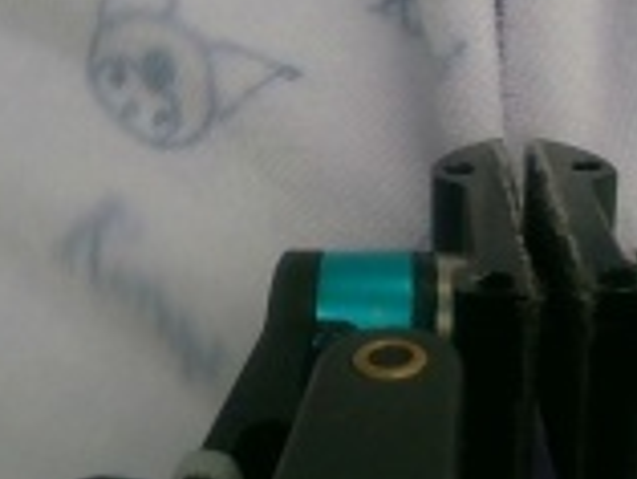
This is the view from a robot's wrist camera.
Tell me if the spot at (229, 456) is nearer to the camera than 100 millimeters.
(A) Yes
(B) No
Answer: A
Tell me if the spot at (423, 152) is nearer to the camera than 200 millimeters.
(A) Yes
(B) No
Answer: A
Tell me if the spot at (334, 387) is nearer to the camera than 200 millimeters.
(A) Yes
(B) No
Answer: A
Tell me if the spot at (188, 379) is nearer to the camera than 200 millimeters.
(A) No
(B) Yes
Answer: B
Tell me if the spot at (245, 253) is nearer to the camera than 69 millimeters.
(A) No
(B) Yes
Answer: A
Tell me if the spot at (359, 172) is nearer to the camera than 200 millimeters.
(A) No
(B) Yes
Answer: B
